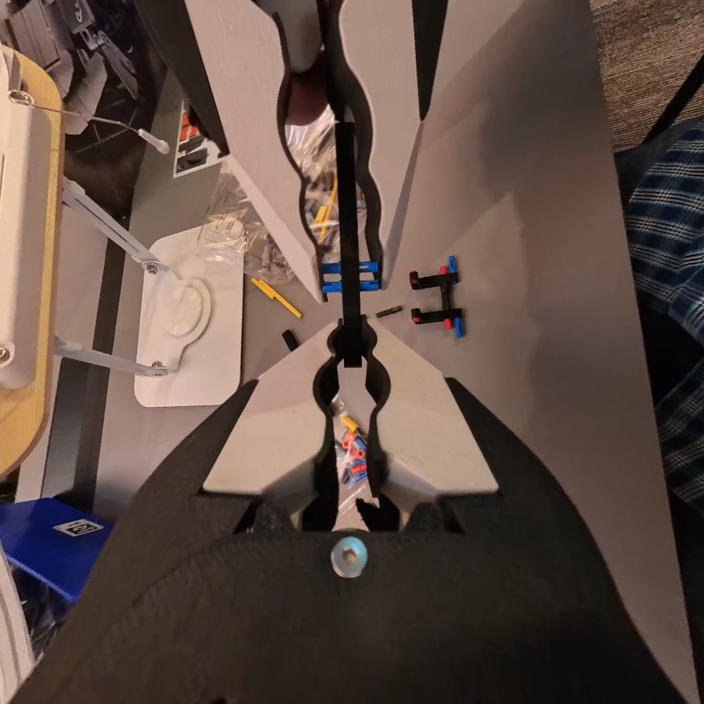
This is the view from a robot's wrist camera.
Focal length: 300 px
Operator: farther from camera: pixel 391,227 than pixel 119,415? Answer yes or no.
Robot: no
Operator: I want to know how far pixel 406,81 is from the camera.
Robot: 10.1 centimetres
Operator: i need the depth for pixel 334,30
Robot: 9.3 centimetres
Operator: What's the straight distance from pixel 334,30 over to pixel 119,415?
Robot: 45.7 centimetres
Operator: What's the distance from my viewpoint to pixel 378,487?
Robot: 7.5 centimetres
